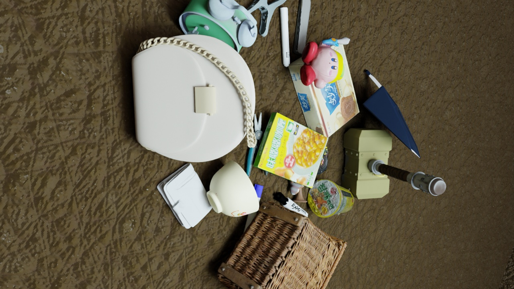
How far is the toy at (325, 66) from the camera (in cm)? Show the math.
Endpoints: (323, 40), (323, 87)
Real size ≈ 10.9 cm
Apparent size = 87 − 40 = 47 px
Focal length ≈ 370 px
Depth = focal length × real size / apparent size = 370 × 10.9 / 47 = 85.8 cm
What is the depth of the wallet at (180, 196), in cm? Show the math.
Endpoints: (172, 173), (202, 219)
Real size ≈ 10.9 cm
Apparent size = √((202 − 172)² + (219 − 173)²) = 55 px
Depth = focal length × real size / apparent size = 370 × 10.9 / 55 = 73.3 cm
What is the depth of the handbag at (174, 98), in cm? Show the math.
Endpoints: (193, 34), (193, 162)
Real size ≈ 22.4 cm
Apparent size = 162 − 34 = 128 px
Depth = focal length × real size / apparent size = 370 × 22.4 / 128 = 64.8 cm
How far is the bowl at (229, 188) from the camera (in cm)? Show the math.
Endpoints: (224, 164), (251, 213)
Real size ≈ 11.4 cm
Apparent size = √((251 − 224)² + (213 − 164)²) = 56 px
Depth = focal length × real size / apparent size = 370 × 11.4 / 56 = 75.3 cm
